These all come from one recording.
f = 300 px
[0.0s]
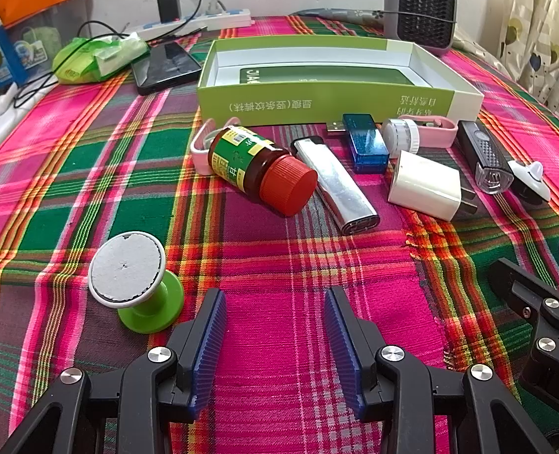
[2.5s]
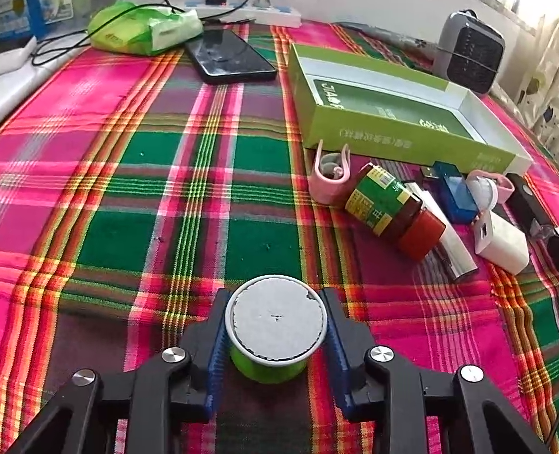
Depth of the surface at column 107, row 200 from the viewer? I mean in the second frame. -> around 15.2 centimeters
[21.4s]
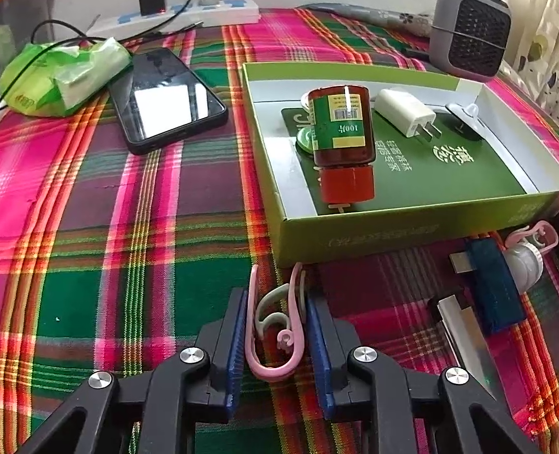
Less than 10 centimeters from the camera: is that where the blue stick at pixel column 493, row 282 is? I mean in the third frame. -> no
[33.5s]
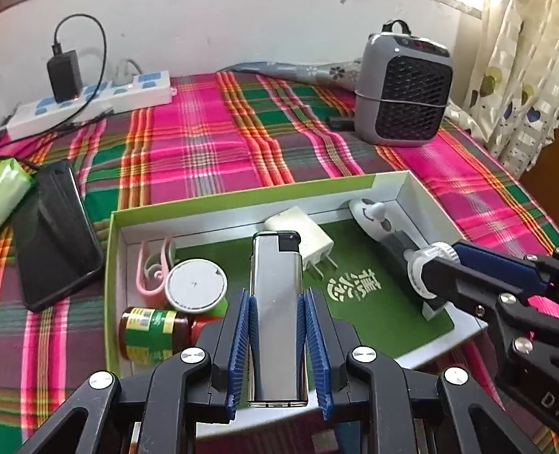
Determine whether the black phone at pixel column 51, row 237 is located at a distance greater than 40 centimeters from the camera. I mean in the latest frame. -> no
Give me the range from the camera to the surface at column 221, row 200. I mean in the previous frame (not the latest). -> around 16.2 centimeters
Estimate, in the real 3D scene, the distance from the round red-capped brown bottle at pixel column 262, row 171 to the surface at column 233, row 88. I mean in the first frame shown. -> around 8.4 centimeters
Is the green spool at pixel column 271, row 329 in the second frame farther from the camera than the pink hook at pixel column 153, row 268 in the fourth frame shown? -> no
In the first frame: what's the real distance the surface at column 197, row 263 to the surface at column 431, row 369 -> around 10.9 centimeters
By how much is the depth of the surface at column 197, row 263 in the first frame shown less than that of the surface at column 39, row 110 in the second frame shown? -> 5.9 centimeters
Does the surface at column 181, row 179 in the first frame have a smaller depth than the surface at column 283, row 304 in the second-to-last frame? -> no
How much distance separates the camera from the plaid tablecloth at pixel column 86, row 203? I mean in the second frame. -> around 14.8 centimeters
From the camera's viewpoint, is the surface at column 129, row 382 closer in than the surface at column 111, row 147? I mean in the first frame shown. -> yes
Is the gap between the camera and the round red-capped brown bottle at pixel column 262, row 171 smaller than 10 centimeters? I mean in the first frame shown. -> no
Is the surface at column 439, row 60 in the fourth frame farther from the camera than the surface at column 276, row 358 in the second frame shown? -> yes
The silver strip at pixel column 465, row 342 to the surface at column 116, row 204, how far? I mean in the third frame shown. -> around 19.4 centimeters
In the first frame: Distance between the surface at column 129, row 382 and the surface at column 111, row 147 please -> around 20.2 centimeters
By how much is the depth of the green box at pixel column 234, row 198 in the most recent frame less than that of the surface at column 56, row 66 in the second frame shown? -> 5.4 centimeters
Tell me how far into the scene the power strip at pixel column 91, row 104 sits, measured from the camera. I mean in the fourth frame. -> around 32.0 centimeters
